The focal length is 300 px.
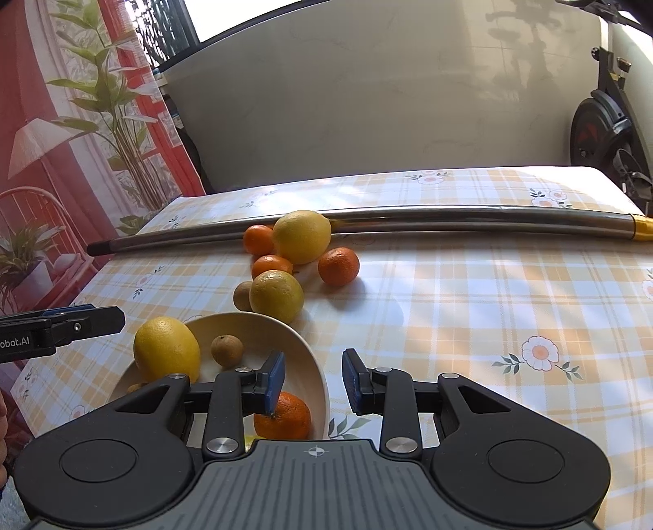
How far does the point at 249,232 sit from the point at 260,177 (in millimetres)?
1437

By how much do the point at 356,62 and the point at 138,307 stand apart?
1316 mm

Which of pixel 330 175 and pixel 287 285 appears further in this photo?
pixel 330 175

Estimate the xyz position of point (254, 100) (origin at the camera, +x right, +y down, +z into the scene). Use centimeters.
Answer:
(-30.0, -94.7, 134.5)

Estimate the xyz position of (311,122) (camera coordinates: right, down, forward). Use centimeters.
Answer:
(-0.8, -80.0, 135.1)

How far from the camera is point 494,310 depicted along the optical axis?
21.2 cm

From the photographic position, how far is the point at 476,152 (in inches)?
46.05

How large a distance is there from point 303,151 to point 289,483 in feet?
5.258

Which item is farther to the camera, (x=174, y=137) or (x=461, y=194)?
(x=174, y=137)

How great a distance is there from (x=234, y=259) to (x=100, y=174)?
0.750 metres

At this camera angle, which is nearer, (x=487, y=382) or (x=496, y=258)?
(x=487, y=382)

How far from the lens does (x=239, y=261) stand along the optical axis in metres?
0.371

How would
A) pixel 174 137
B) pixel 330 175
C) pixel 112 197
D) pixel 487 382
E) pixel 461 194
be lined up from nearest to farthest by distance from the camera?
pixel 487 382
pixel 461 194
pixel 112 197
pixel 174 137
pixel 330 175

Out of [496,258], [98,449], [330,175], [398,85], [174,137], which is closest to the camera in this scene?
[98,449]

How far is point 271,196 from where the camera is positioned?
507mm

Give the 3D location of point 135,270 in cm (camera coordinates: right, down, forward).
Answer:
(-29.5, -2.3, 44.8)

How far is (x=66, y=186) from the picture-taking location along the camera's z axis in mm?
651

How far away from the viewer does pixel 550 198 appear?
0.296 metres

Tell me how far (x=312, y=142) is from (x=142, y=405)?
155.1cm

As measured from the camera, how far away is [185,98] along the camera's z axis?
4.645 feet

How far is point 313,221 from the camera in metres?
0.301

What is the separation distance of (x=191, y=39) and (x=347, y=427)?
78.49 inches

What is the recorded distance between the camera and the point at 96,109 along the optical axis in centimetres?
66.2
